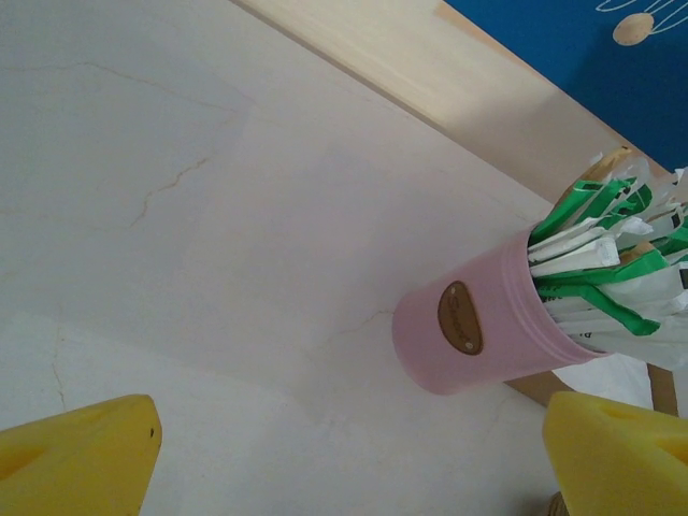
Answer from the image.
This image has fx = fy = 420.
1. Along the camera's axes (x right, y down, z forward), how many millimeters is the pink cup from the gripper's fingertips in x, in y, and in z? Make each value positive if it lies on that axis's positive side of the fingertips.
(84, 33, 234)
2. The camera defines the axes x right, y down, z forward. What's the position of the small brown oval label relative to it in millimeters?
(87, 45, 324)
